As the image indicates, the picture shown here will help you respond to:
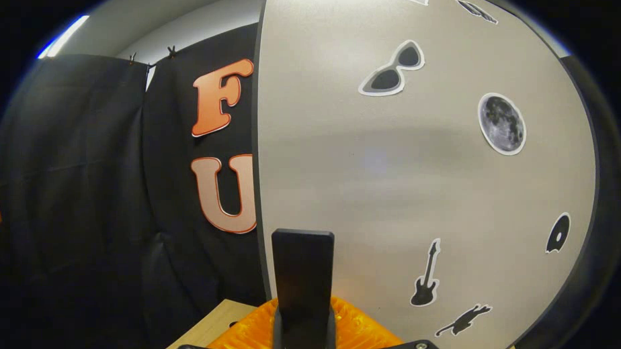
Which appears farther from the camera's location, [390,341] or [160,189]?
[160,189]

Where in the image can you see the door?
(408, 174)

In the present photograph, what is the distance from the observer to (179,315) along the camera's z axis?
0.707 m

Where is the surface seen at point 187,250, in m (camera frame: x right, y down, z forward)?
(-0.443, 0.297, 0.633)

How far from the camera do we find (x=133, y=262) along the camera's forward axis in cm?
63.1

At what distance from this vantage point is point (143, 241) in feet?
2.052

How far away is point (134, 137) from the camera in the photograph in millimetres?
589

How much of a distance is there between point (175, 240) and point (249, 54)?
76.4 centimetres

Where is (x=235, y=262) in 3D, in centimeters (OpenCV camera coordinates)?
(-25.3, 33.2, 63.5)

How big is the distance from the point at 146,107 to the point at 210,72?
0.284 metres

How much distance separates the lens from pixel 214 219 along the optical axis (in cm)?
61.0

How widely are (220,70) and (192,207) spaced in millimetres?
503

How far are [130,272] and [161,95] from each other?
845 millimetres

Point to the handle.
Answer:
(302, 275)

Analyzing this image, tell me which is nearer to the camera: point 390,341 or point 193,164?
point 390,341

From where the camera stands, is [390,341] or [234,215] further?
[234,215]

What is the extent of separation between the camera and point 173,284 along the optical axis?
2.174 ft

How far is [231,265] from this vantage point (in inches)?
25.11

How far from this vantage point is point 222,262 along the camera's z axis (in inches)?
25.05
